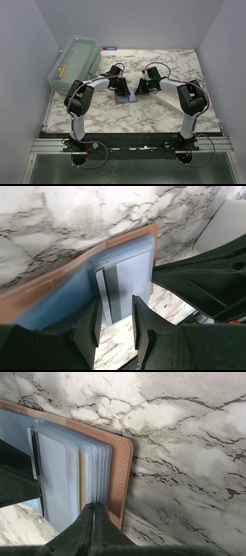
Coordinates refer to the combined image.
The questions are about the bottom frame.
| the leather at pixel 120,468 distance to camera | 13.4 cm |
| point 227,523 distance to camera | 11.5 cm |
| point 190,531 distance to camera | 12.9 cm |
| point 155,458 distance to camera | 12.6 cm |
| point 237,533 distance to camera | 11.3 cm |
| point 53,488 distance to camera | 16.4 cm |
